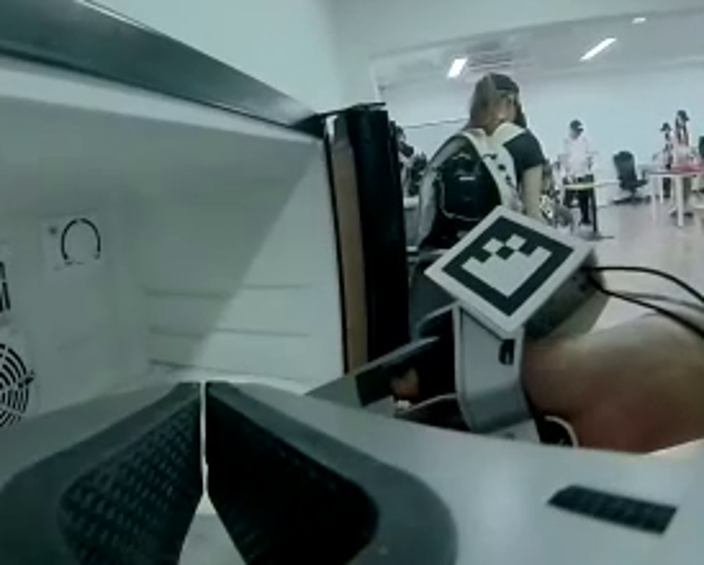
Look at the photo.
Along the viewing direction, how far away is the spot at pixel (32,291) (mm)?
229 mm
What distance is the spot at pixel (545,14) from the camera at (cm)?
257.7 cm
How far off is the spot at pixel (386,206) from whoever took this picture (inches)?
12.3 in
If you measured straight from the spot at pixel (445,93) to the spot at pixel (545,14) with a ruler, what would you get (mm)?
2293 mm
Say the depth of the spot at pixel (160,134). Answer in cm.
11.4 cm
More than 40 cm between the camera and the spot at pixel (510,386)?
no
